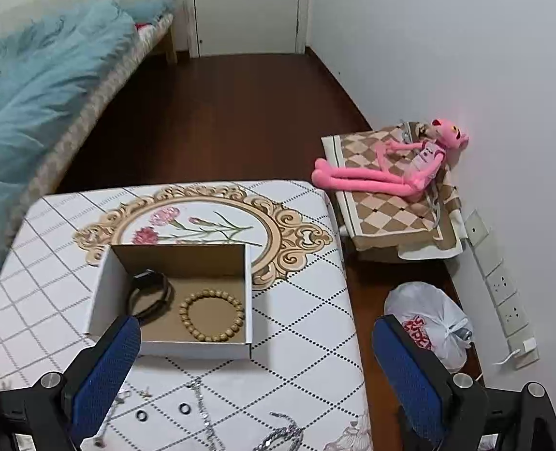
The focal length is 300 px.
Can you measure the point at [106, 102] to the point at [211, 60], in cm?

I get 149.1cm.

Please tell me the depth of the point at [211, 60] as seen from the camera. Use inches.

That's 79.3in.

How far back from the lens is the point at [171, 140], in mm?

About 1300mm.

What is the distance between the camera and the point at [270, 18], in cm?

It's about 188.4cm away.

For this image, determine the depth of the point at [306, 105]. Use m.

Estimated at 1.573m.

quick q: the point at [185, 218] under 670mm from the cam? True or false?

true

